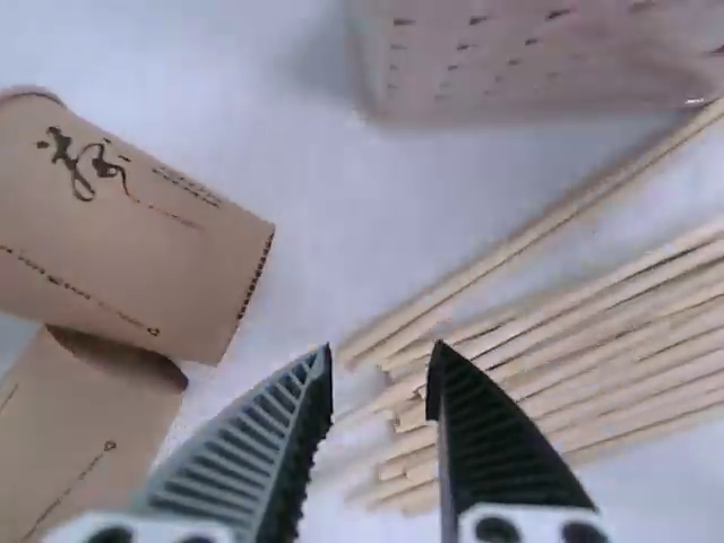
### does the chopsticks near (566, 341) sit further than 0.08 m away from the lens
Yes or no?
Yes

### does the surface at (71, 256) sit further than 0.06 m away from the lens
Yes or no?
Yes

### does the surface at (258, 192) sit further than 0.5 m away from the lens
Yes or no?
No

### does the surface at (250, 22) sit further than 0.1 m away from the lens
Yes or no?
Yes

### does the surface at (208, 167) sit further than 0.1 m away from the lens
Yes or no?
Yes

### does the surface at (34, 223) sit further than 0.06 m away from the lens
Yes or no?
Yes

